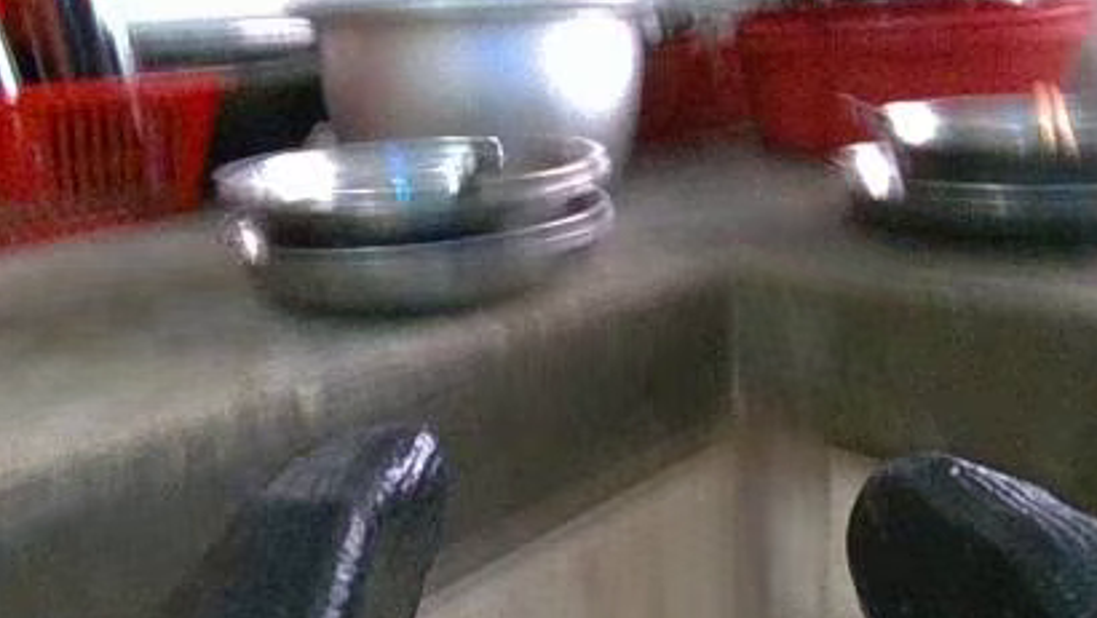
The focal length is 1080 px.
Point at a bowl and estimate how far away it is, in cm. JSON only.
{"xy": [509, 57], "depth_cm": 61.5}
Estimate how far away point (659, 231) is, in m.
0.561
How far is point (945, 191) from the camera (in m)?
0.468
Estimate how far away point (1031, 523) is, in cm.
7.9
